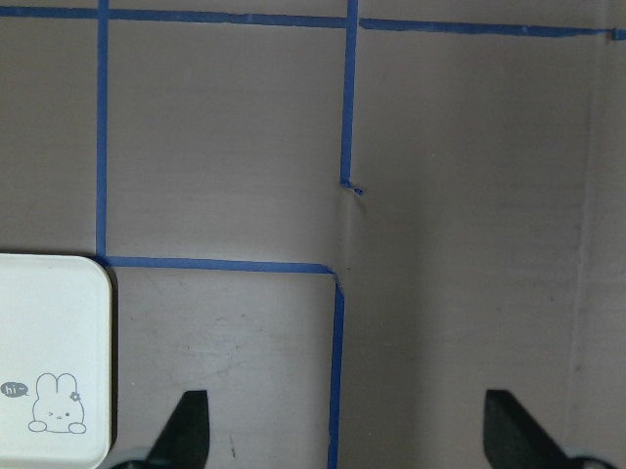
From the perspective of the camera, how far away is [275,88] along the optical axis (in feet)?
1.452

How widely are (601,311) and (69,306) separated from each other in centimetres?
53.7

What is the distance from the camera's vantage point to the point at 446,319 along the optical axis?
0.460 m

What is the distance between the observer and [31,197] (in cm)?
45.1

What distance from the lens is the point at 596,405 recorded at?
0.466 metres

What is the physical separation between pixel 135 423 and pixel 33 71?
0.367 meters

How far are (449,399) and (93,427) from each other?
0.366 meters

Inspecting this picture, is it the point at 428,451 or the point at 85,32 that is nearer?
the point at 85,32

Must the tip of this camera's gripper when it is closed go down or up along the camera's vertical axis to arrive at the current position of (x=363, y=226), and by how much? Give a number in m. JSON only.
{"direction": "up", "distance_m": 0.068}

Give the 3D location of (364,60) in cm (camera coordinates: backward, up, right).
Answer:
(-44.0, 17.1, 4.7)

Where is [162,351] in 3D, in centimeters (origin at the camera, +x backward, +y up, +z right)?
(-46.2, -11.7, -15.5)

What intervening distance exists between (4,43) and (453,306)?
51.4 centimetres

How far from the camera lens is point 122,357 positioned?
18.20 inches

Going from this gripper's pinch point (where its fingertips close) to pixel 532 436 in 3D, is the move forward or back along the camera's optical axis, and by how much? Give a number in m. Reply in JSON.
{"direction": "back", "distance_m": 0.043}

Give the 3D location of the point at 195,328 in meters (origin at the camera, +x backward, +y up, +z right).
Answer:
(-0.460, -0.094, -0.122)

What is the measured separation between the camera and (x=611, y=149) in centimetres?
44.7

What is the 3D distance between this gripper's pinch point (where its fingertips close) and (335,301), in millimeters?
298

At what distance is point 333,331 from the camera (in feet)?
1.511

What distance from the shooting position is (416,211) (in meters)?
0.451

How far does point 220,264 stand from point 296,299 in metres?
0.085

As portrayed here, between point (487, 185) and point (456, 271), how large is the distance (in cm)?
9.1

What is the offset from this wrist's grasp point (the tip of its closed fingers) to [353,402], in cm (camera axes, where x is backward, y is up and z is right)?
(-30.5, -11.3, 2.7)

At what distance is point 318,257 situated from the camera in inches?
17.91
